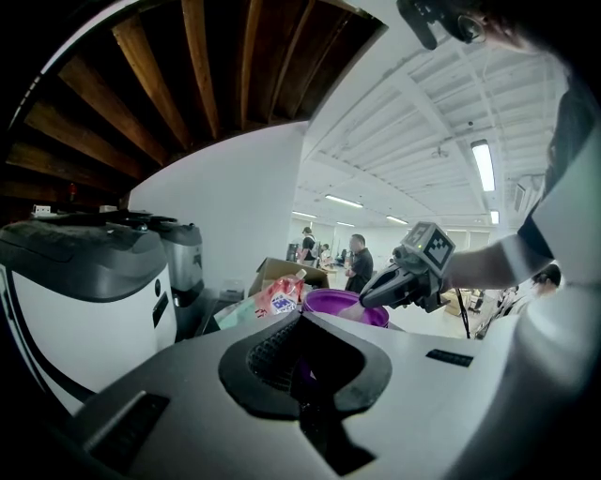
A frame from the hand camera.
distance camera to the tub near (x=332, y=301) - 335 mm
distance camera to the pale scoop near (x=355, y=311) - 243 mm
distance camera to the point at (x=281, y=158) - 1371 mm
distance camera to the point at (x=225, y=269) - 1305 mm
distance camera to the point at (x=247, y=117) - 1108 mm
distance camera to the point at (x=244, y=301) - 322 mm
